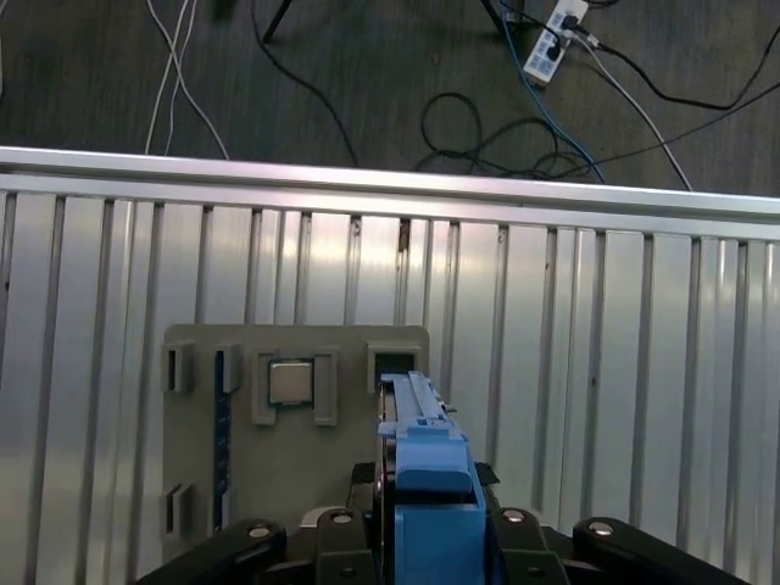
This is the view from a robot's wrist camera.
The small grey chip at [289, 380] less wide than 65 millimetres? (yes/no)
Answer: Yes
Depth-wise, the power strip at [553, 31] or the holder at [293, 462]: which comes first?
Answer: The holder
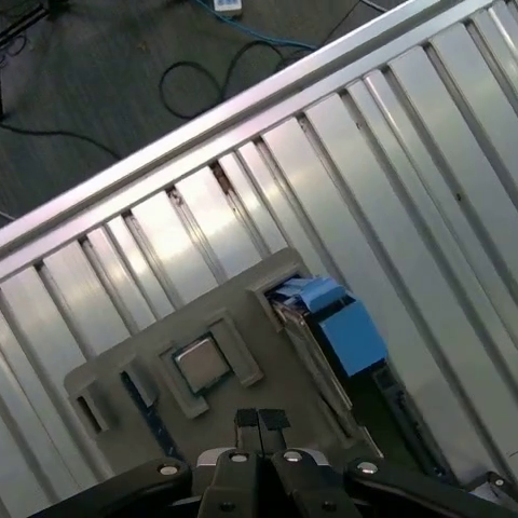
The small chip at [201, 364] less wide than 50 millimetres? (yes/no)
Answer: Yes
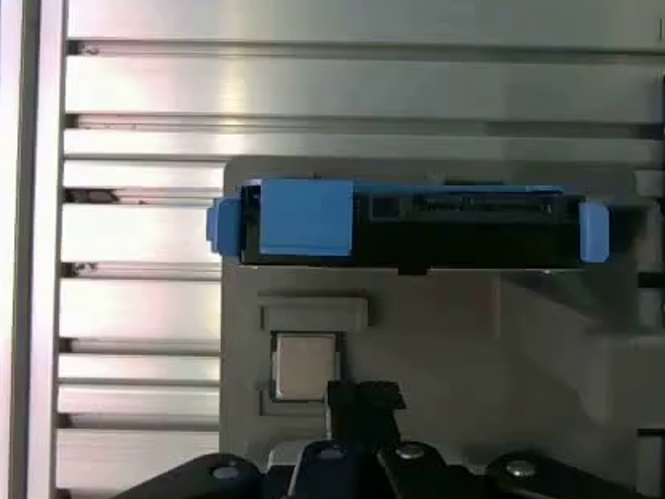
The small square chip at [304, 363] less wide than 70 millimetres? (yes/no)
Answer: Yes
